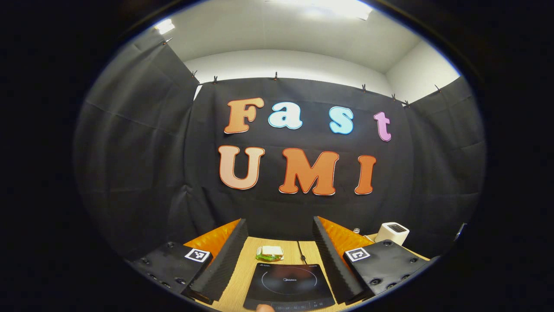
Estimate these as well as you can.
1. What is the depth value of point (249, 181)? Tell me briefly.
It's roughly 32.7 inches from the lens.
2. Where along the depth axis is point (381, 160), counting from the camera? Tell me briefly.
Approximately 30.8 inches.
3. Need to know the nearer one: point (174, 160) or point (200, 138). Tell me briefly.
That would be point (174, 160).
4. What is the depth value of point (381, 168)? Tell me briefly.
Its depth is about 30.6 inches.
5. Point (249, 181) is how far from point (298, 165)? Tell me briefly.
The distance is about 12.7 inches.
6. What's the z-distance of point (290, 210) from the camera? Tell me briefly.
That's 31.0 inches.
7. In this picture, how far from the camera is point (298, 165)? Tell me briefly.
Estimated at 31.8 inches.
